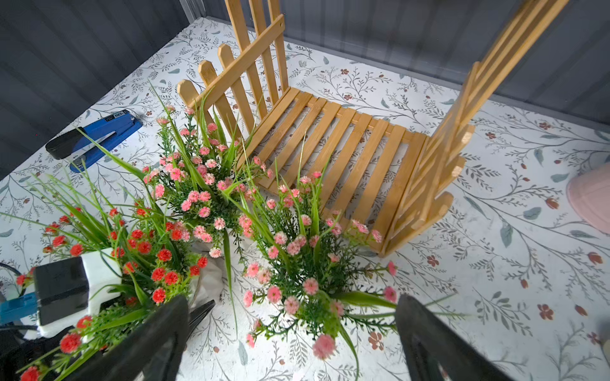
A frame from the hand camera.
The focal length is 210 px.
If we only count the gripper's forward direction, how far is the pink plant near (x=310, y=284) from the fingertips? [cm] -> 4.0
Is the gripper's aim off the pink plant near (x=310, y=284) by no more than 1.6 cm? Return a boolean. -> False
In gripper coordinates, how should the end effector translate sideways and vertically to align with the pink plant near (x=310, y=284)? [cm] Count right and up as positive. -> 0.8, -3.2
